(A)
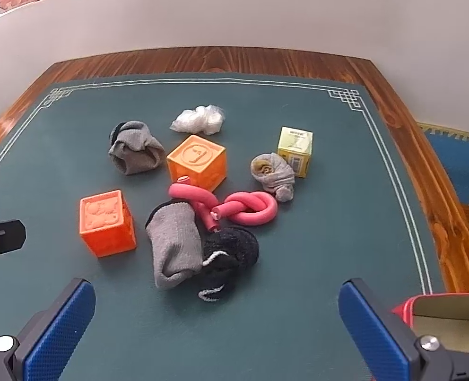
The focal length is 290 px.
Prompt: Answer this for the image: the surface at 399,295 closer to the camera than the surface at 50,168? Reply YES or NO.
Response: YES

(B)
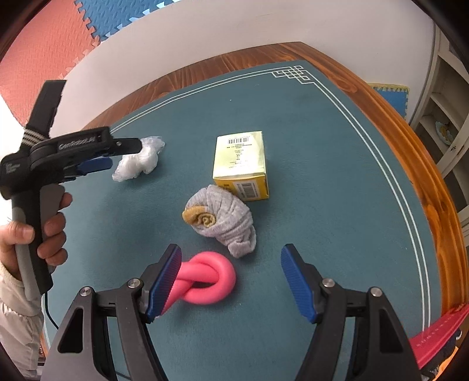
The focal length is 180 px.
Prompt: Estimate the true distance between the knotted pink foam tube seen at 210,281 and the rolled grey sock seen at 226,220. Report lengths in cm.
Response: about 5.6 centimeters

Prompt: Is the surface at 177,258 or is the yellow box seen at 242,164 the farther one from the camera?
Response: the yellow box seen at 242,164

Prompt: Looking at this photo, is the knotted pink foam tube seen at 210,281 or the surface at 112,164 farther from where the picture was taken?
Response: the surface at 112,164

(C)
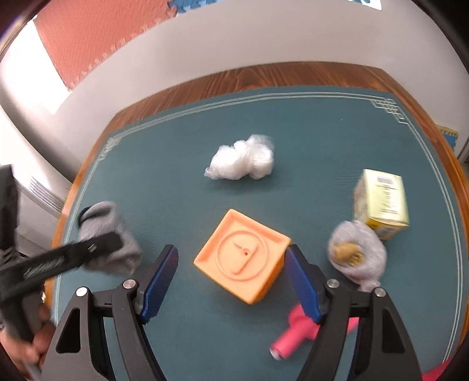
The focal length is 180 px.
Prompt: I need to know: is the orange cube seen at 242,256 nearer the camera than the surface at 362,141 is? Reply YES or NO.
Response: YES

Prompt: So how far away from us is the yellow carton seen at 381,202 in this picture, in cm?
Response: about 11.3 centimeters

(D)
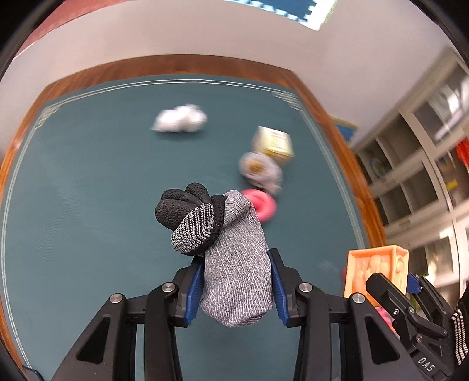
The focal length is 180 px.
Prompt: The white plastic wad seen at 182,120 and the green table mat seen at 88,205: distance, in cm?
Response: about 19.3 centimeters

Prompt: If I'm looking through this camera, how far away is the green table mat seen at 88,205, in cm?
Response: about 19.3 centimeters

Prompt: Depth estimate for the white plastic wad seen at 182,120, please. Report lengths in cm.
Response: about 25.3 centimeters

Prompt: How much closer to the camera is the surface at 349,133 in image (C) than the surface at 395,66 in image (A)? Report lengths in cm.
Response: 52.3 centimeters

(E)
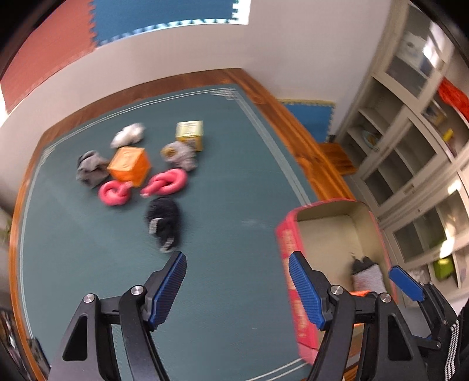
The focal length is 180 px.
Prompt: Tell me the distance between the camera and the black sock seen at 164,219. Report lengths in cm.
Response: about 24.8 centimeters

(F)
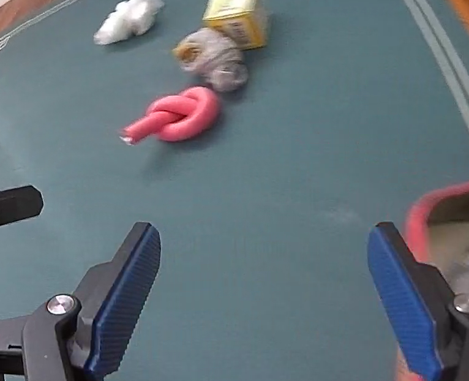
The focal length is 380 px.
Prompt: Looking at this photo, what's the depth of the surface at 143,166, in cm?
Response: about 32.7 centimeters

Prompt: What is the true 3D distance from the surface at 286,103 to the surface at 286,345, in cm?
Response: about 18.6 centimeters

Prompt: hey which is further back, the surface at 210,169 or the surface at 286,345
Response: the surface at 210,169

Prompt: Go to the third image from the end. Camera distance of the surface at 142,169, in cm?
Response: about 23.7 centimeters

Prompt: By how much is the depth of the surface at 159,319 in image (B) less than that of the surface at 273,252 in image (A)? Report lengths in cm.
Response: 18.1 centimeters

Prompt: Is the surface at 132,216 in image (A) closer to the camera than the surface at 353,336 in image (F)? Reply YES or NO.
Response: NO

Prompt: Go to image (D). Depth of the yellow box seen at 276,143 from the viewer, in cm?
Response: about 26.5 centimeters

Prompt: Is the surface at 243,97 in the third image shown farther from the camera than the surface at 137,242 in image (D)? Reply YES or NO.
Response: YES

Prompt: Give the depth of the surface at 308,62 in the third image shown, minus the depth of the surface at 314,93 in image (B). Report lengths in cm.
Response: 12.0 centimeters

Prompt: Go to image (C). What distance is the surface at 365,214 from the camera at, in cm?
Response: about 12.3 centimeters

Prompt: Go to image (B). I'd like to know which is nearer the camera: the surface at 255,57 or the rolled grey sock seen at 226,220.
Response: the rolled grey sock seen at 226,220

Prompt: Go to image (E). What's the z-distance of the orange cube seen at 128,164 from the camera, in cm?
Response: about 27.2 centimeters

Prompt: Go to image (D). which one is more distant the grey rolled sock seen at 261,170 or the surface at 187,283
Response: the grey rolled sock seen at 261,170

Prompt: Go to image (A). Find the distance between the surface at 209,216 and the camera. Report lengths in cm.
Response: about 33.3 centimeters

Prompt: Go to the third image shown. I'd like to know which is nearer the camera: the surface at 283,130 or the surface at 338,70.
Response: the surface at 283,130

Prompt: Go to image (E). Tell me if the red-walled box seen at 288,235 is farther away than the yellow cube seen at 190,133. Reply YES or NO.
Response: NO

